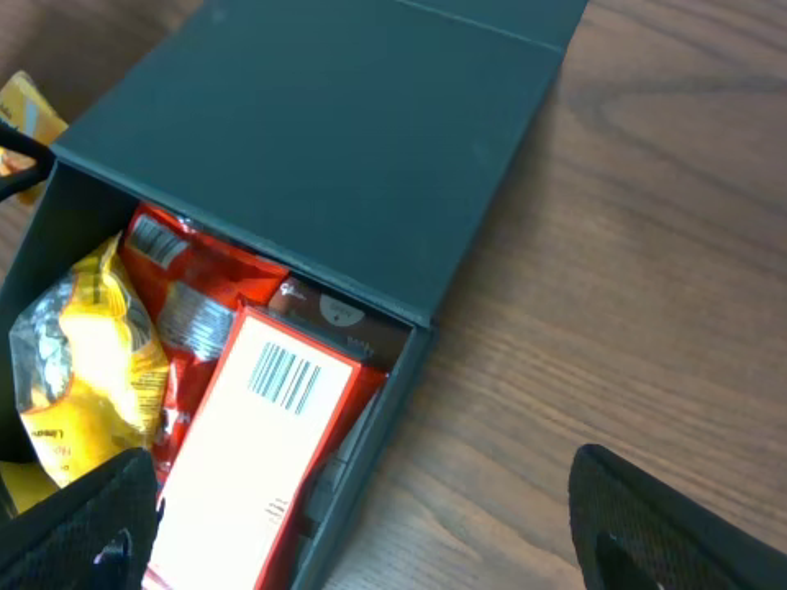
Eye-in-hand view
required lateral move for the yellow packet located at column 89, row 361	left
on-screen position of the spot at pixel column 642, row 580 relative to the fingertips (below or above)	below
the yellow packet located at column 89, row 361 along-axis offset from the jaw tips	0.141 metres
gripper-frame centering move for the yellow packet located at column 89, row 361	left 0.126 metres, down 0.062 metres
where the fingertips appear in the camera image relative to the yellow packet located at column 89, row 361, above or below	below
